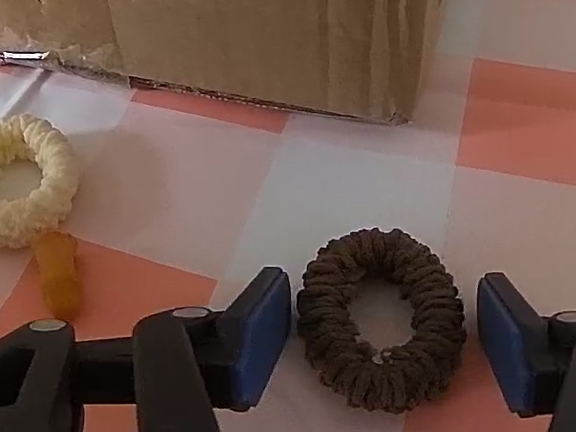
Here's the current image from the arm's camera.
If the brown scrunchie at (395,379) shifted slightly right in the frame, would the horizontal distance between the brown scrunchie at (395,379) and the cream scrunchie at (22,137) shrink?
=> No
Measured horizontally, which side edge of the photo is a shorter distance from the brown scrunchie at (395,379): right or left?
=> Right
